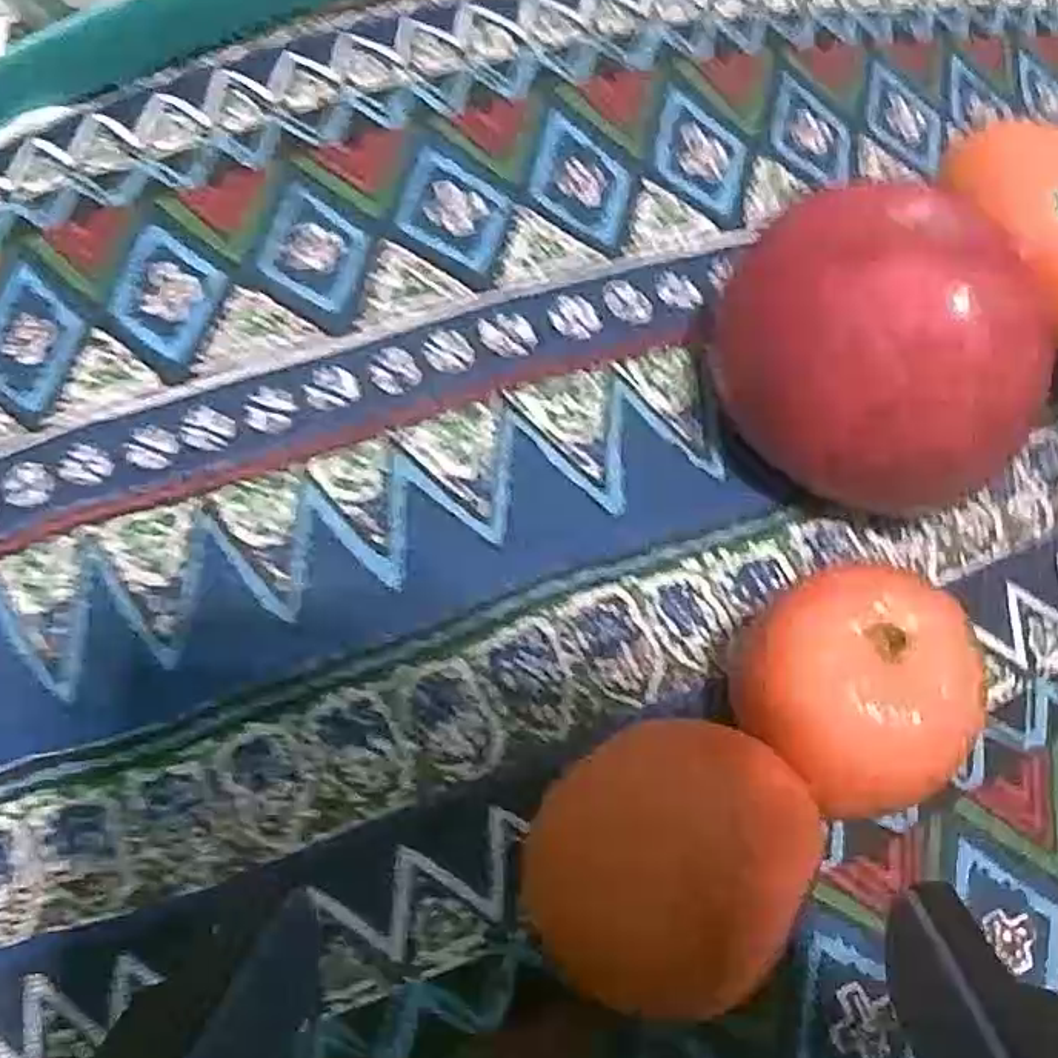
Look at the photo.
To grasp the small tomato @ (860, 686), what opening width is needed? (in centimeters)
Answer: 4.3
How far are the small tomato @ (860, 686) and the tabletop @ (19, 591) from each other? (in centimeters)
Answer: 15.9
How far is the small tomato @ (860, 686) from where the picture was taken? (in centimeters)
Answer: 14.5
